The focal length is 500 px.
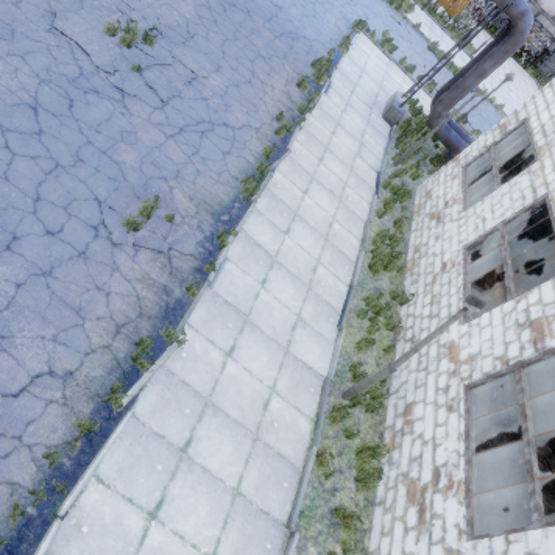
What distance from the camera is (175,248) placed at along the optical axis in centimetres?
912

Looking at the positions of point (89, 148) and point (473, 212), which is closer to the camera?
point (89, 148)

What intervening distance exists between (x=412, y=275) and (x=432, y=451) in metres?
5.96

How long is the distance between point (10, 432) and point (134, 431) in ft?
5.47

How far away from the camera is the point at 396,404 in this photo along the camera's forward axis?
34.3ft

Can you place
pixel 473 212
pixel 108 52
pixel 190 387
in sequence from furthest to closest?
pixel 473 212 → pixel 108 52 → pixel 190 387

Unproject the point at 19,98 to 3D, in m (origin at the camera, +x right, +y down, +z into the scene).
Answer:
(-4.74, -3.26, 8.66)

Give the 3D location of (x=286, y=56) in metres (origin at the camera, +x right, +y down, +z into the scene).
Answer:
(0.20, -7.52, 17.34)

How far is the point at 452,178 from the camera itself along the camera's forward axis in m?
16.2

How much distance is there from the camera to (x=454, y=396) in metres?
9.32

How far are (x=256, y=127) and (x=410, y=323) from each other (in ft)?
21.1

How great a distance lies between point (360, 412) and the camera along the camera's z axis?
1003cm

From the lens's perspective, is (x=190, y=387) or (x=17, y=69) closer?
(x=190, y=387)

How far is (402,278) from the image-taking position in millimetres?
14037

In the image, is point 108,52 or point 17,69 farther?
point 108,52

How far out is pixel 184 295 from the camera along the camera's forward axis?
8705mm

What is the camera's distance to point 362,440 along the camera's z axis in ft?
31.6

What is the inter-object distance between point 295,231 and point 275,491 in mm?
6132

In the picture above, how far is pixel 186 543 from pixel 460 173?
13.3 m

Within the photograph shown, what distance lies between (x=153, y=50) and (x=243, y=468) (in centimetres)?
1012

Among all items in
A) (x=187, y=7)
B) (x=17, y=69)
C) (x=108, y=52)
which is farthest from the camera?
(x=187, y=7)

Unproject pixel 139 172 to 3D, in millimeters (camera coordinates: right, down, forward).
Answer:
(-2766, -2078, 9655)

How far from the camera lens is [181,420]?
24.1 ft
